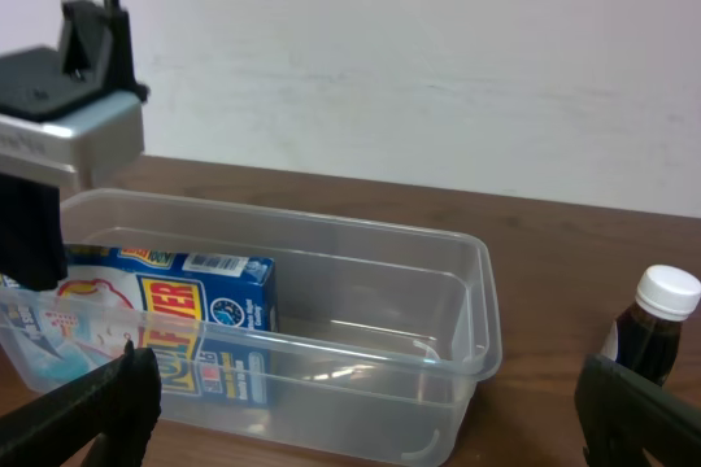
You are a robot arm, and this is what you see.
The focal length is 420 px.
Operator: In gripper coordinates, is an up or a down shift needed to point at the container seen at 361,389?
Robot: down
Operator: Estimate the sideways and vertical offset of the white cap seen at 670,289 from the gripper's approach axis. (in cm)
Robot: right by 17.2 centimetres and down by 5.8 centimetres
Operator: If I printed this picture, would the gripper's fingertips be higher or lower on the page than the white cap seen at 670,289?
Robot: lower
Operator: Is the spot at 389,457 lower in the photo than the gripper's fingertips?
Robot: yes
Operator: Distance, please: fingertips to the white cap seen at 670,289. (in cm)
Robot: approximately 22.4 centimetres
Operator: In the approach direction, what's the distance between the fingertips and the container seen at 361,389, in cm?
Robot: approximately 9.2 centimetres
